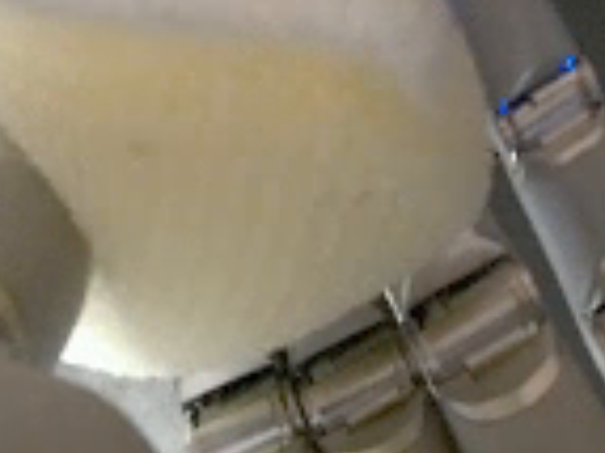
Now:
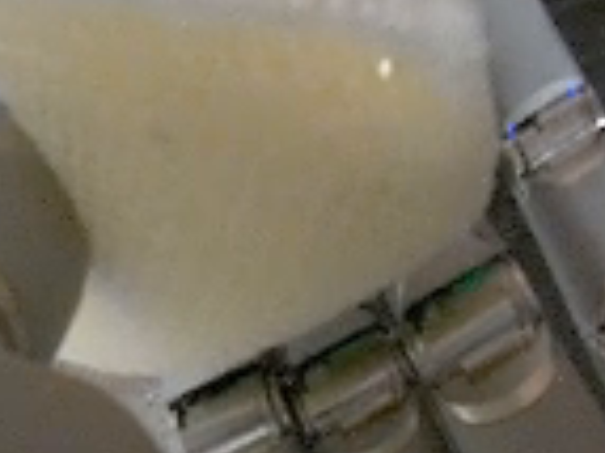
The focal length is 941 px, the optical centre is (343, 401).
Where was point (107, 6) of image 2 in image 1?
moved
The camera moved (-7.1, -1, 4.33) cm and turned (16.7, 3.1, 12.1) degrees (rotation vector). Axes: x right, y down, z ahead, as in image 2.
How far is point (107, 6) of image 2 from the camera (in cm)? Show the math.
In image 1: it moved, so can't triangulate
Estimated depth ≈ 8.9 cm
